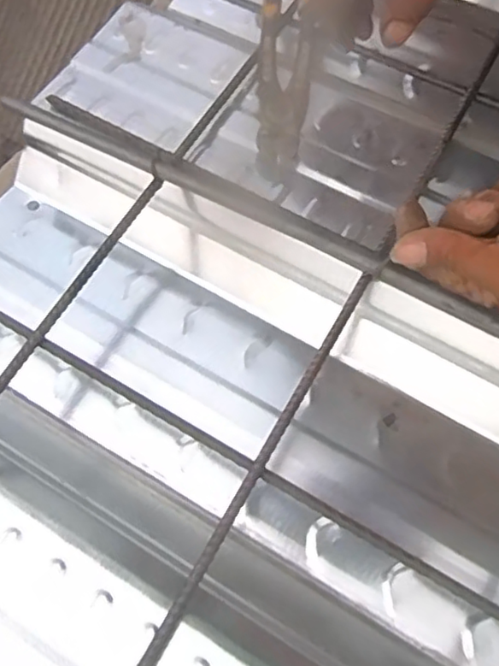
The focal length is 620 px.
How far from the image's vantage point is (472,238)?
0.317 metres

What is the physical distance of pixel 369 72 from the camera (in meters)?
0.481

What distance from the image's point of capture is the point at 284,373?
1.298 feet

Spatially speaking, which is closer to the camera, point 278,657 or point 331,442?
point 278,657

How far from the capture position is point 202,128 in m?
0.409

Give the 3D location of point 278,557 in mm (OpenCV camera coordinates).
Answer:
(17, 128, 361)

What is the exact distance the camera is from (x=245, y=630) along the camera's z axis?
1.053 feet

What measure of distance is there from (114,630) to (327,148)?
0.315 meters

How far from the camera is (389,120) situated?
42.1 centimetres

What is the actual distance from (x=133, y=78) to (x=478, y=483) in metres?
0.354

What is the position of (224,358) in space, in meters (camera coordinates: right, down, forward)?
(-0.016, 0.016, 0.400)

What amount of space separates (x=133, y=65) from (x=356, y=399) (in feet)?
0.933

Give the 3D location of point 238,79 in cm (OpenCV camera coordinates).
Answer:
(-0.7, -17.6, 42.3)

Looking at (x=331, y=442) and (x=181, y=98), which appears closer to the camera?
(x=331, y=442)

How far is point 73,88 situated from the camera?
433 mm

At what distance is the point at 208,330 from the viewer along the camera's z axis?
40.9cm

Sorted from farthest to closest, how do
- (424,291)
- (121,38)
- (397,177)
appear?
(121,38), (397,177), (424,291)

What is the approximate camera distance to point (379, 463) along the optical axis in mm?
375

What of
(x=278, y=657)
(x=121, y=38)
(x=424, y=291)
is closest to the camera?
(x=278, y=657)

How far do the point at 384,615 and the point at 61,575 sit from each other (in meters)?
0.174

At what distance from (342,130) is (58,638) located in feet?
1.137
